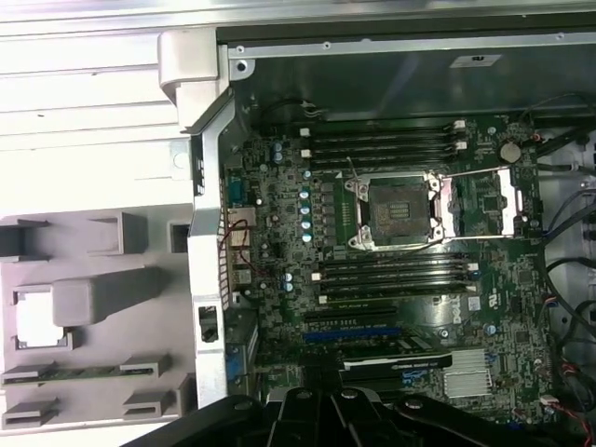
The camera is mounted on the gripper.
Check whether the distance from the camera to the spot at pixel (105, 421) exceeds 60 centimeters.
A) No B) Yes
A) No
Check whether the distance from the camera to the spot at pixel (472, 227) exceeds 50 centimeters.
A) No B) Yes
A) No
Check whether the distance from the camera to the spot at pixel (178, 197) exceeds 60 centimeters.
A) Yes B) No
B) No
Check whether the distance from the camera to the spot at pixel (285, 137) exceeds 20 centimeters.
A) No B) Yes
B) Yes
